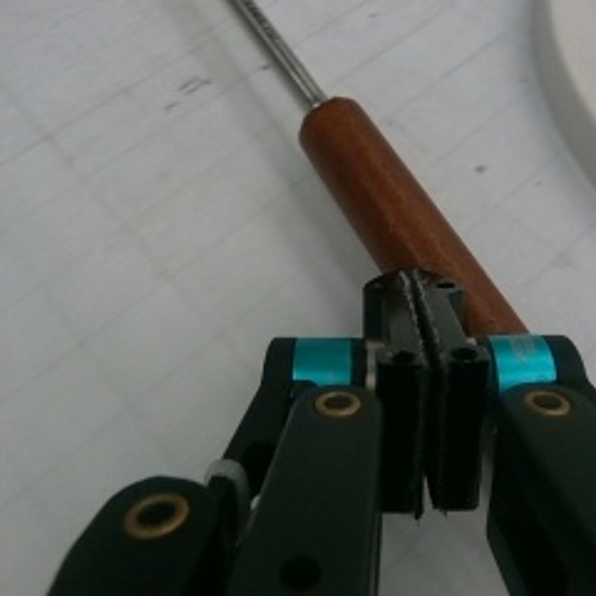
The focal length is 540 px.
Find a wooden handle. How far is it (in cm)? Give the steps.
Pixel: (388, 187)
Endpoints: (372, 255), (435, 207)
Span in the image = sqrt((435 - 372)^2 + (255 - 207)^2) = 79 px
Real span ≈ 1.7 cm
Depth = focal length * real span / span in the image = 540 * 1.7 / 79 = 11.6 cm
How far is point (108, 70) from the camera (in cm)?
15.6
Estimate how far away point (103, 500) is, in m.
0.10
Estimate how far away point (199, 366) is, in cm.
11.7
